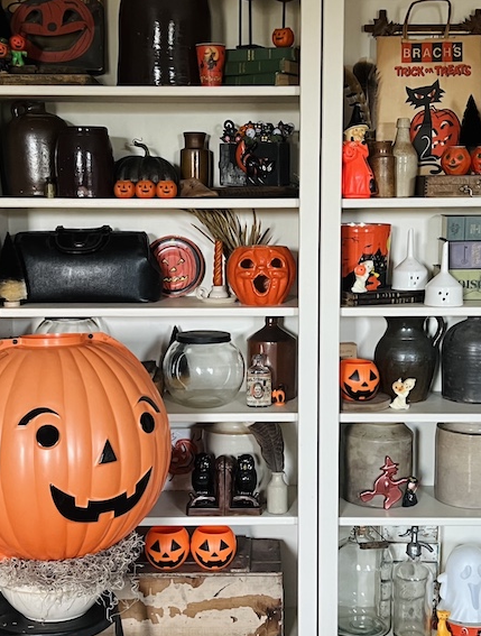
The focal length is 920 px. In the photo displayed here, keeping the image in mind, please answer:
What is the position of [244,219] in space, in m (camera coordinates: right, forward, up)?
(0.01, 2.93, 0.31)

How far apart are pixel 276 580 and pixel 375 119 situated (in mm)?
1416

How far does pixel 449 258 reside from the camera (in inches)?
109

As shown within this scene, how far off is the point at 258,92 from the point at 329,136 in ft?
0.76

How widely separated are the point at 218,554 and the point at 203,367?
56cm

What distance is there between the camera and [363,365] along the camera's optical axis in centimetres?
269

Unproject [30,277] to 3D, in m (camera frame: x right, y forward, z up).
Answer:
(-0.61, 2.71, 0.12)

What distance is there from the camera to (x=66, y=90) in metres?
2.55

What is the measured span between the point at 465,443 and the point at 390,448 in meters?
0.23

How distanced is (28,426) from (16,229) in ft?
3.23

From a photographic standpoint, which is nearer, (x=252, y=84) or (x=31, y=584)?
(x=31, y=584)

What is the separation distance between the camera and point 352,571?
9.45 feet

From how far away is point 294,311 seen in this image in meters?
2.61

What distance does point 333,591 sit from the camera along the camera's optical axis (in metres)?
2.67

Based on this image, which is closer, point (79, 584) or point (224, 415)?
point (79, 584)

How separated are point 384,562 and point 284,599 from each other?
0.35 meters

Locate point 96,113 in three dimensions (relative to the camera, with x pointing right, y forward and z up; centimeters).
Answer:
(-45, 287, 63)

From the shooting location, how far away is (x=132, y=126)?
2.88 meters

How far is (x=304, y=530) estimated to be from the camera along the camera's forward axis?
266 cm

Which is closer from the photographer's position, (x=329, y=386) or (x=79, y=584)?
(x=79, y=584)

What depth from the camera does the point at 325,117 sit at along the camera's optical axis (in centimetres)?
250
